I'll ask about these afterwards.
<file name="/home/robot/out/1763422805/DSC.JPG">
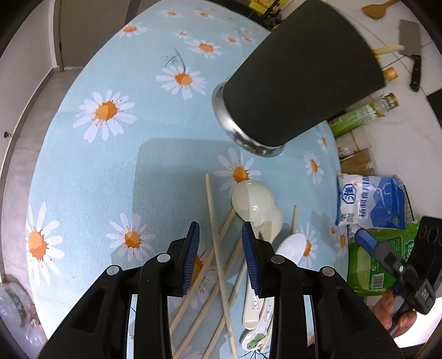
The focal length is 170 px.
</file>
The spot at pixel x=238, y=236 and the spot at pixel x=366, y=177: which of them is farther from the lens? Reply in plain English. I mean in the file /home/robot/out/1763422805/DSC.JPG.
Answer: The spot at pixel x=366, y=177 is deeper.
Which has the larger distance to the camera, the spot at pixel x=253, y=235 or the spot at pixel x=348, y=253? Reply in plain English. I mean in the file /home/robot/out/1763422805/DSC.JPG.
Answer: The spot at pixel x=348, y=253, by depth.
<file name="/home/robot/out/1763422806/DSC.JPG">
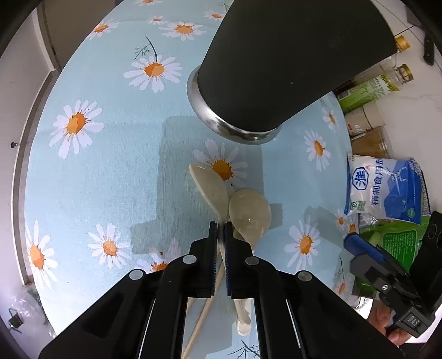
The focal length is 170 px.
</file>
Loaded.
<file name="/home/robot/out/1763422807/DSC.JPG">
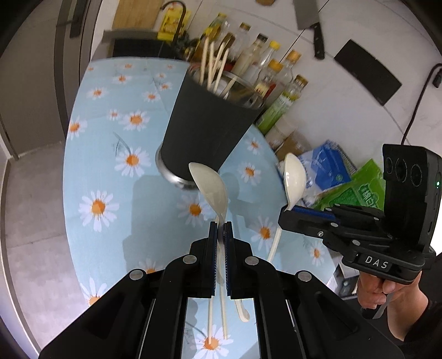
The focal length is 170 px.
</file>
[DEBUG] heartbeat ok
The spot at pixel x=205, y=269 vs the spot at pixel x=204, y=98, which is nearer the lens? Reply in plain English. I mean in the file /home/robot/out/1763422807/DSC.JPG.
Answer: That would be the spot at pixel x=205, y=269.
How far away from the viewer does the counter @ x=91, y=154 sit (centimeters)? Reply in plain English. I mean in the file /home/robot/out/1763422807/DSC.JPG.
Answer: It's about 22.2 cm away.
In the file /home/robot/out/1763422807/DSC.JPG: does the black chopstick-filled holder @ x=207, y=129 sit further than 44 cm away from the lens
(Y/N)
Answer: N
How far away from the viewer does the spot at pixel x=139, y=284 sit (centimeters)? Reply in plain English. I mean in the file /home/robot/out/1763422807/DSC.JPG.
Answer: About 5.9 cm from the camera.
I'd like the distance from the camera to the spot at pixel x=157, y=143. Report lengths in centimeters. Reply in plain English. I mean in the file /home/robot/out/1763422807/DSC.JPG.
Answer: That's 29.5 cm.
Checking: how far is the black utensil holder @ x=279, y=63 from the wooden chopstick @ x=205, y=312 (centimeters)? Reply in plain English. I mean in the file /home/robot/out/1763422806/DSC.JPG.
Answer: approx 20.0 cm
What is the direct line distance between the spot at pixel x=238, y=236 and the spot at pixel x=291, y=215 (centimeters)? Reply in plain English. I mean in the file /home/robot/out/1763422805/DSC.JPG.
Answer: Close to 8.3 cm.
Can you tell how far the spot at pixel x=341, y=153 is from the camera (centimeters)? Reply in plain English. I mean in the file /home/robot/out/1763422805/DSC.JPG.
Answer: Around 31.0 cm.
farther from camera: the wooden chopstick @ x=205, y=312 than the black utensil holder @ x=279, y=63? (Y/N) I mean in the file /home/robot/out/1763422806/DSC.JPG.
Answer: Y
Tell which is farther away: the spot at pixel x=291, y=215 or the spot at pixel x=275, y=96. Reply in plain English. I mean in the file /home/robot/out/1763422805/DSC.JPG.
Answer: It would be the spot at pixel x=291, y=215.
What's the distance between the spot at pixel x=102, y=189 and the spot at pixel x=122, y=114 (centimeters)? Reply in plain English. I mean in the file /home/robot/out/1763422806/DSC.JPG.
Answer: Roughly 6.9 cm in a straight line.
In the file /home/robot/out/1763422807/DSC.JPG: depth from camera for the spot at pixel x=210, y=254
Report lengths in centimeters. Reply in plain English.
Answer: About 8.7 cm.
